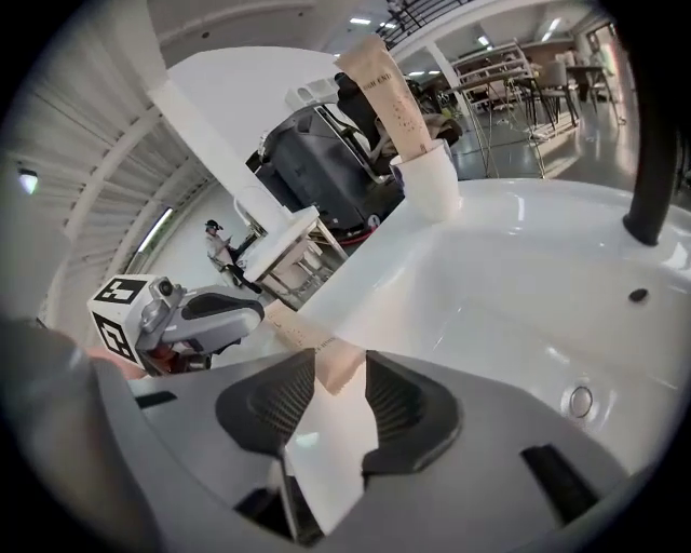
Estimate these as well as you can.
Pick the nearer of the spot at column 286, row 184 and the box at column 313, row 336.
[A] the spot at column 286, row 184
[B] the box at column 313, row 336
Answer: [B]
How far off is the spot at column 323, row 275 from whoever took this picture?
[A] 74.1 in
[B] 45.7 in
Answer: [B]
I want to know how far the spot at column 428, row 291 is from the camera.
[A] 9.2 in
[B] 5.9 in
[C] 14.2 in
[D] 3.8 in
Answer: [B]
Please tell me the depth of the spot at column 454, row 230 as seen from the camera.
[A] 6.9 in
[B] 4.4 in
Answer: [A]
